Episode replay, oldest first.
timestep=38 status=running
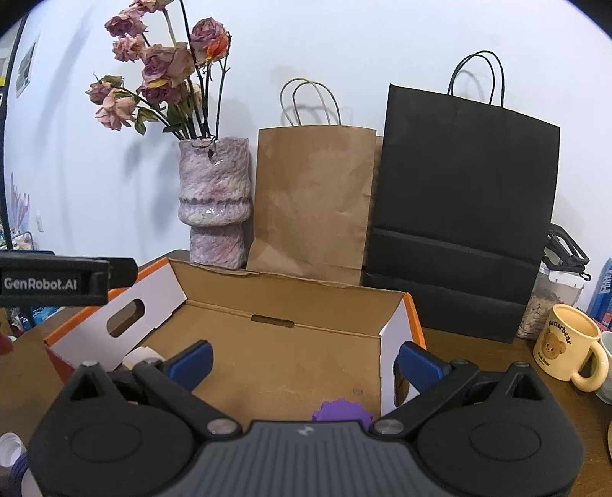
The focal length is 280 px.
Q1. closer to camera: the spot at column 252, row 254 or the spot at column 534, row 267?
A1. spot at column 534, row 267

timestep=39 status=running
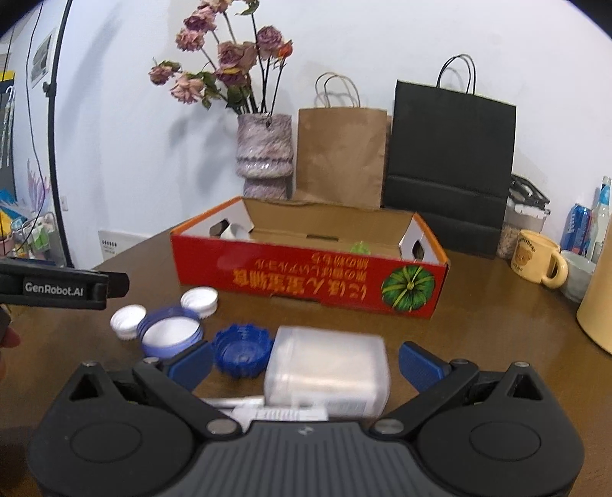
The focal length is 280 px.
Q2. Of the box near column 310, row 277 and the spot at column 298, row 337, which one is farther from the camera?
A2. box near column 310, row 277

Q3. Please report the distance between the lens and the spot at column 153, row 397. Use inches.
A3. 2.7

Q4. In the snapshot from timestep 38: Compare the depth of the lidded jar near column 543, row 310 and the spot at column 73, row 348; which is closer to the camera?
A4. spot at column 73, row 348

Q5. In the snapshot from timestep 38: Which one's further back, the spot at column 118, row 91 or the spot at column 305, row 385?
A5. spot at column 118, row 91

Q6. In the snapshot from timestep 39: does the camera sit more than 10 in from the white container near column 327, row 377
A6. No

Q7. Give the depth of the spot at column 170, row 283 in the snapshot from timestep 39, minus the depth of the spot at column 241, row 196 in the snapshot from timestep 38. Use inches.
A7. -4.1

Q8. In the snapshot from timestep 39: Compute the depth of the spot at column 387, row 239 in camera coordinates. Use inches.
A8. 19.9

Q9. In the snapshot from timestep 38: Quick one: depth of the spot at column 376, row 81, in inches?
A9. 15.0

